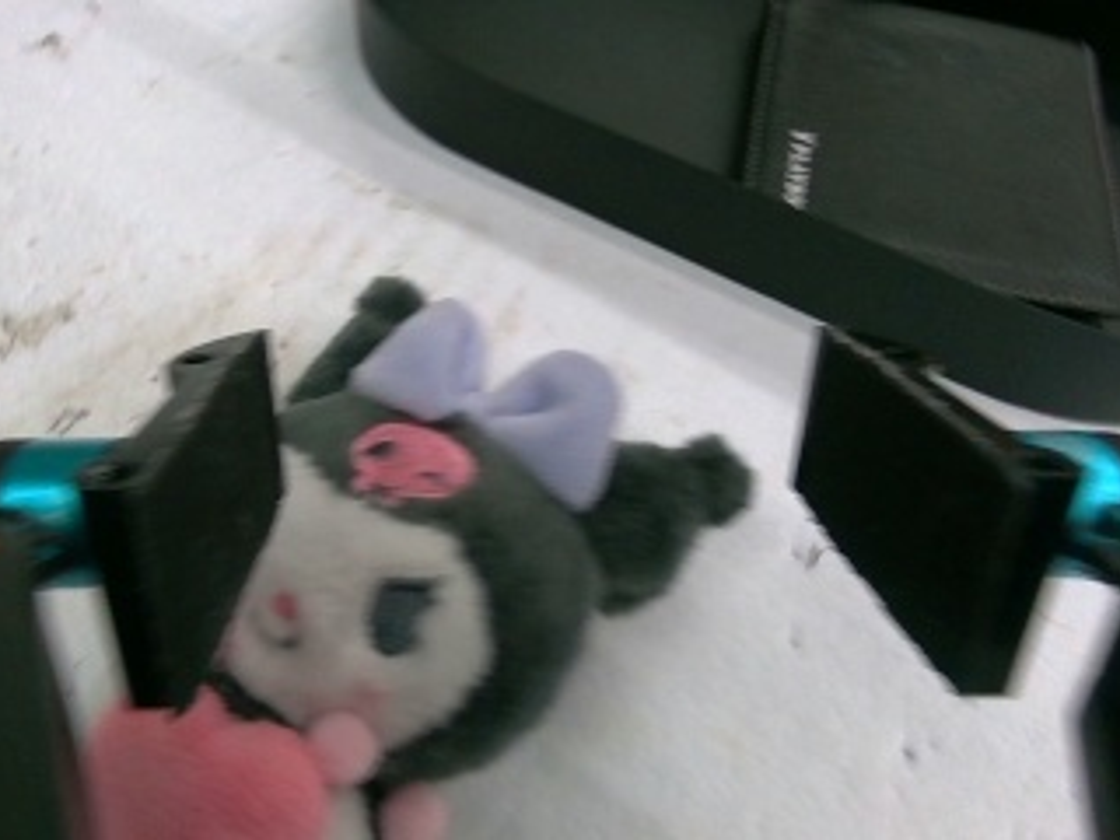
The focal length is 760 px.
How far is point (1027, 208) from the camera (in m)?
0.20
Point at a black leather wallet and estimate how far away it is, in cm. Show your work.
Pixel: (925, 131)
Endpoints: (753, 105), (1111, 185)
Size in pixels = sqrt((1111 - 753)^2 + (185 - 105)^2) = 367 px
Real size ≈ 9.8 cm
Depth = focal length * real size / size in pixels = 760 * 9.8 / 367 = 20.3 cm
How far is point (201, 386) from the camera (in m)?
0.09
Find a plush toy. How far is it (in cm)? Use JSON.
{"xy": [481, 523], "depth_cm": 12.4}
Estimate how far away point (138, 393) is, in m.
0.18
